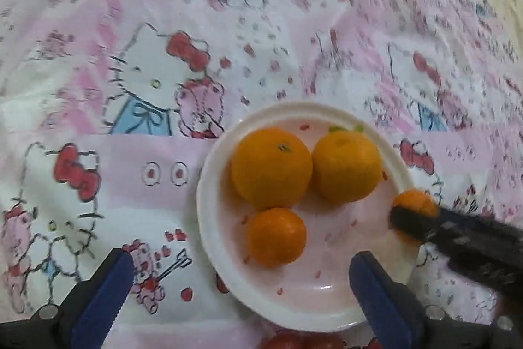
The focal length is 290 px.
Which direction, right or left, would a robot push the pink cartoon-print cloth at (173,13) to get it to the orange at (270,163)? right
If the robot picked up the orange at (270,163), which way would it have to carry it in the image to reach the pink cartoon-print cloth at (173,13), down or up? up
is the orange at (270,163) more than 0.08 meters across no
